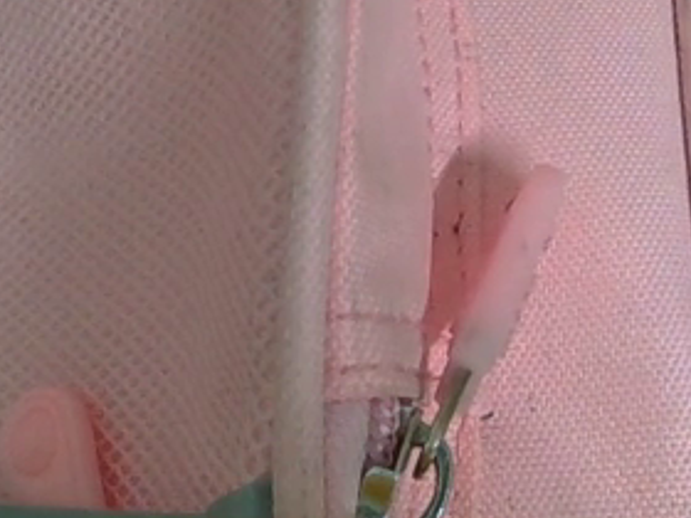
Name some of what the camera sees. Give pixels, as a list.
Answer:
- zipper slider (398, 497)

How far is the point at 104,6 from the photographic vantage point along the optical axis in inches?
4.56

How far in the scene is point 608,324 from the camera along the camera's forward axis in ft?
0.385

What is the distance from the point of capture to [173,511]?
0.099m

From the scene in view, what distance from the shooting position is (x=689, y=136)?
120 mm

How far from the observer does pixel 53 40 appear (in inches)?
4.81

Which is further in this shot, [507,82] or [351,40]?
[507,82]

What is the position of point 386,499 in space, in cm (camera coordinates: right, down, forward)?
(0.3, 2.1, 8.6)

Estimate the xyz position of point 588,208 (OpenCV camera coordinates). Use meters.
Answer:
(0.029, -0.006, 0.119)

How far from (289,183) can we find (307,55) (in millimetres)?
13

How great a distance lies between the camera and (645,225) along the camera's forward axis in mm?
119

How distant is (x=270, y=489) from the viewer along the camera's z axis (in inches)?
3.27

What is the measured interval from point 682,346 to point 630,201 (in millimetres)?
18

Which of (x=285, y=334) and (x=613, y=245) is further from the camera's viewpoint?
(x=613, y=245)

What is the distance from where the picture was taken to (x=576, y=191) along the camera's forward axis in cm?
11.9

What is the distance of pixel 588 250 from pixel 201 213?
0.048 metres

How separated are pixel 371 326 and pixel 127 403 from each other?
3.3 centimetres
